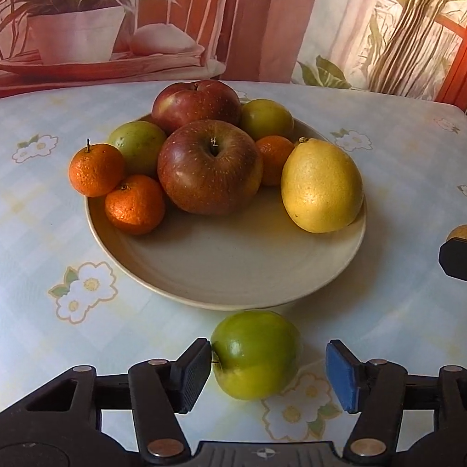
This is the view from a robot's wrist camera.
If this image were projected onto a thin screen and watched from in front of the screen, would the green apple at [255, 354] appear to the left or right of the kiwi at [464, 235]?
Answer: left
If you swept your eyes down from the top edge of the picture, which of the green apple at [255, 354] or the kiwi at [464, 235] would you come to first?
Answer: the kiwi
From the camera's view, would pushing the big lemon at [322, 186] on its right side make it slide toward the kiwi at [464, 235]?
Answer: no
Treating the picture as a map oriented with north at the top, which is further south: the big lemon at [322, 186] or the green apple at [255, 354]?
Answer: the green apple
